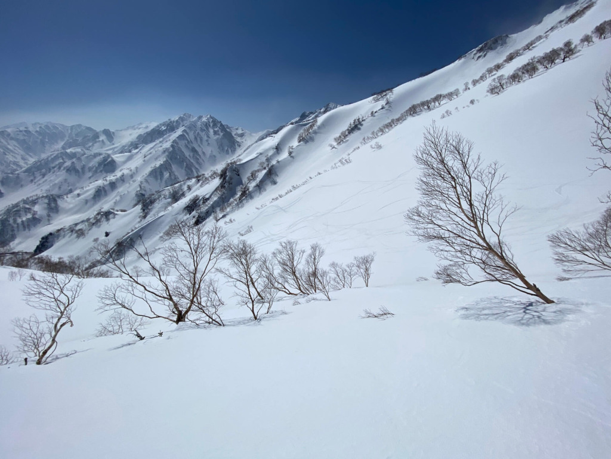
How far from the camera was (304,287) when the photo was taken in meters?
17.5

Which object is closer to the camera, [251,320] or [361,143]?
[251,320]

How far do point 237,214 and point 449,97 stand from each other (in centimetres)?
7302

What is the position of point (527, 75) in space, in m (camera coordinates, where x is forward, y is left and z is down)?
(44.50, -42.54, -29.60)

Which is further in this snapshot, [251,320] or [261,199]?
[261,199]

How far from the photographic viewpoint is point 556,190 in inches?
687

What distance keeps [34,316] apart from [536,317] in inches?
879

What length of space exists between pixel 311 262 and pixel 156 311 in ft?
41.3

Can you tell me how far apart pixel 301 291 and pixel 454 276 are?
10.3 metres

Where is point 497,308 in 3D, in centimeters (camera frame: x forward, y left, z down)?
(566, -469, 191)

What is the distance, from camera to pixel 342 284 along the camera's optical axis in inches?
710

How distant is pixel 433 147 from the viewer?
22.1 ft

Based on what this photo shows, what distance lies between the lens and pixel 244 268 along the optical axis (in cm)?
1249

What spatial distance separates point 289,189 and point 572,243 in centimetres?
5625

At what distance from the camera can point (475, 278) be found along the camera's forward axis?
41.6ft

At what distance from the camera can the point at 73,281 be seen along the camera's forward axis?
21.6 meters

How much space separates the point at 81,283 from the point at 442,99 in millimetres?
94627

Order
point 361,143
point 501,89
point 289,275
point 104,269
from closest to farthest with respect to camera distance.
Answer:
point 289,275
point 501,89
point 104,269
point 361,143

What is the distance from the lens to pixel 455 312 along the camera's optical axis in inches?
229

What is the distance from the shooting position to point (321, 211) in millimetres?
36344

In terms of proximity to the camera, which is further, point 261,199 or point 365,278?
point 261,199

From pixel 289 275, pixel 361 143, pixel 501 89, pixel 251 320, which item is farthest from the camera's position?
pixel 361 143

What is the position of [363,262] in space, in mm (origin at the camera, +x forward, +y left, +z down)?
(18344, -4603, 2620)
